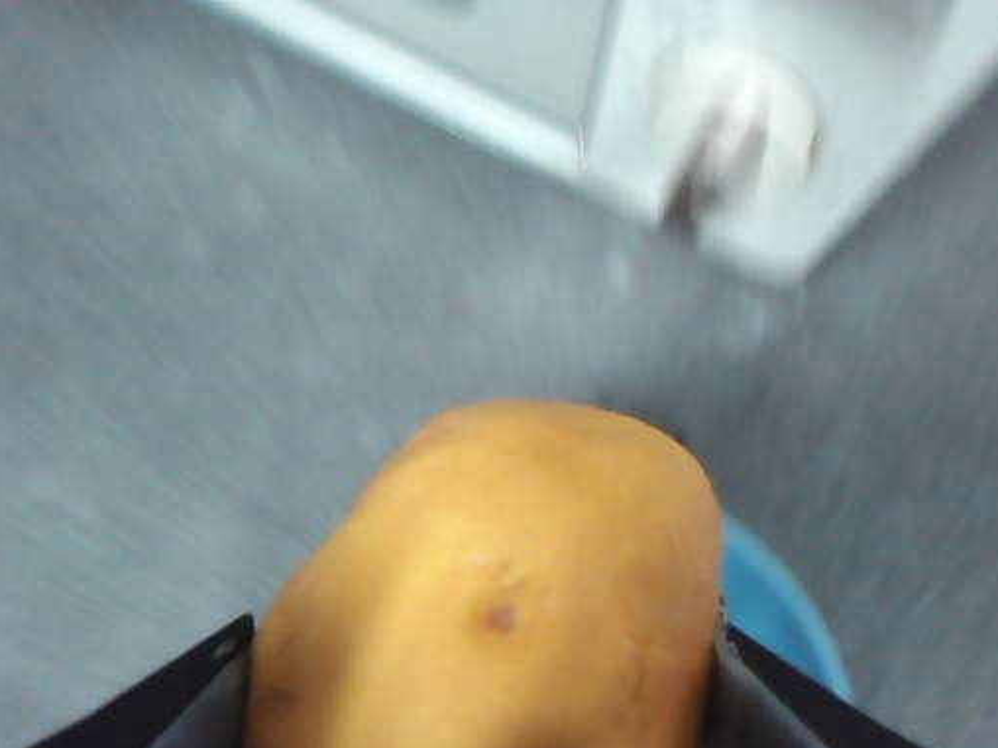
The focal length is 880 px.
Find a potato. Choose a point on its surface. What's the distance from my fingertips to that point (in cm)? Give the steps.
Where the fingertips would meet: at (477, 638), depth ≈ 13.4 cm
Potato: at (482, 666), depth ≈ 9.0 cm
Forward = object depth − fingertip depth = 9.0 − 13.4 = -4.4 cm
Right of the fingertips ≈ 0.1 cm
Down from the fingertips ≈ -0.6 cm
Total distance = √(forward² + right² + down²) = √((-4.4)² + 0.1² + (-0.6)²) = 4.4 cm
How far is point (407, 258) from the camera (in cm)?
26.6
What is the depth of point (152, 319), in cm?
26.2
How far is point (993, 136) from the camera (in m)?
0.27
